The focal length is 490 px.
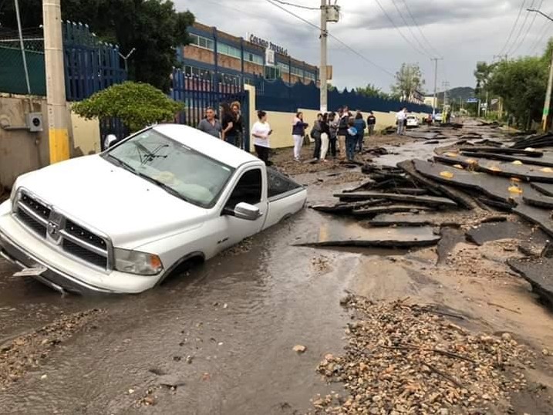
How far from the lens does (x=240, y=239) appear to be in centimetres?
626

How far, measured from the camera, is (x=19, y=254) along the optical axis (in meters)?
4.67

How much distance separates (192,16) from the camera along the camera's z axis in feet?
87.1

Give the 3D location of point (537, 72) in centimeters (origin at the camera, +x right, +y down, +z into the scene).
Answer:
(2290, -1189, 4344)

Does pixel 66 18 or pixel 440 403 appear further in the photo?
pixel 66 18

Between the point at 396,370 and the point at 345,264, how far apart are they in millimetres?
2782

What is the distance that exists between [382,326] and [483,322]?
3.09ft

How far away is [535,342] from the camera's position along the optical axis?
3867 mm

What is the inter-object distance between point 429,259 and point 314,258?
145 centimetres

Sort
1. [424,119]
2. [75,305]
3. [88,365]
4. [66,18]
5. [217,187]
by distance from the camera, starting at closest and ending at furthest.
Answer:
[88,365], [75,305], [217,187], [66,18], [424,119]

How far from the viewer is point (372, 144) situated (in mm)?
25031

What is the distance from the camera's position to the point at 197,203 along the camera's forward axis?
5.41m

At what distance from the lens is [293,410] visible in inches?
116

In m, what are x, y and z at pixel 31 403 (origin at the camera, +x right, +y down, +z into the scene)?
(-1.52, 1.21, 3.07)

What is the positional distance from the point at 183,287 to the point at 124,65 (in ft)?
30.7

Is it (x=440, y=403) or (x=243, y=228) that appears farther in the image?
(x=243, y=228)

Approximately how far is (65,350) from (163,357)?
30.0 inches

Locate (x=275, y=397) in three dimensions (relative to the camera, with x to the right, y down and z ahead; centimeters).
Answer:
(0, 119, 309)

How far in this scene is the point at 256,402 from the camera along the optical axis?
120 inches

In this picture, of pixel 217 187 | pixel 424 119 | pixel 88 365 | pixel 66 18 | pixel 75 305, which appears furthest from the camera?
pixel 424 119

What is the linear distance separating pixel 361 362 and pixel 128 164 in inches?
148

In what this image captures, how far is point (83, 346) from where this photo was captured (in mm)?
3750

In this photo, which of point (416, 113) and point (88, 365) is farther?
point (416, 113)
